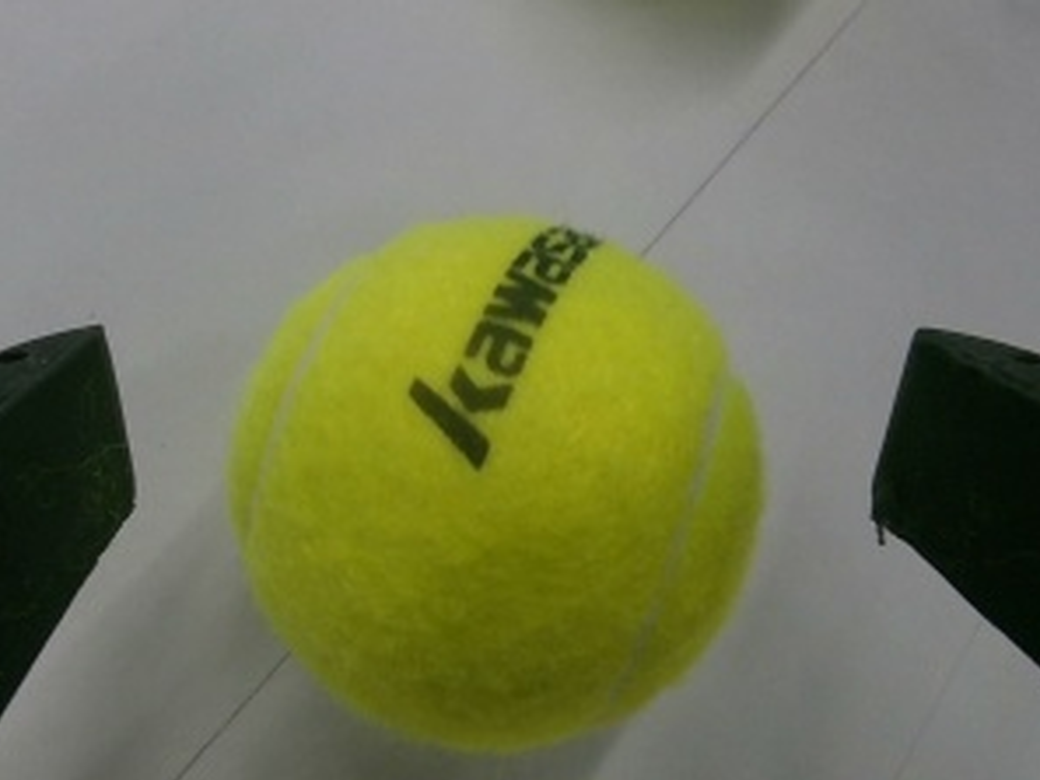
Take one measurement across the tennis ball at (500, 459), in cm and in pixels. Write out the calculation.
True size ≈ 5.6 cm
Endpoints: (431, 738), (558, 229)
Size in the image = √((558 - 431)² + (738 - 229)²) = 525 px
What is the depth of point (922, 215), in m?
0.165
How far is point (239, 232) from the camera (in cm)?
13.9
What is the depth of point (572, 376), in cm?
7.1
